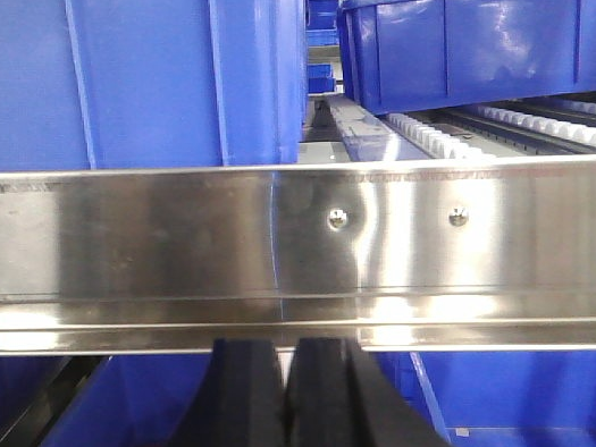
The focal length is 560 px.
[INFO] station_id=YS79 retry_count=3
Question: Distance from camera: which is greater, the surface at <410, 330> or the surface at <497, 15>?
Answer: surface at <497, 15>

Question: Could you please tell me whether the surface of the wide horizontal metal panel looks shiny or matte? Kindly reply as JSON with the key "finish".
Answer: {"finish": "shiny"}

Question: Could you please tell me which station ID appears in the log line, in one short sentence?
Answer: The station ID is YS79.

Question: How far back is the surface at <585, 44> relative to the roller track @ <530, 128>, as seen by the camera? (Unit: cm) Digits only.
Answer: 13.2

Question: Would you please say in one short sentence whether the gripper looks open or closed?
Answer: The gripper looks closed, with its dark fingers close together.

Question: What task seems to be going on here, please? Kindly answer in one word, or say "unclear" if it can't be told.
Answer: Unclear

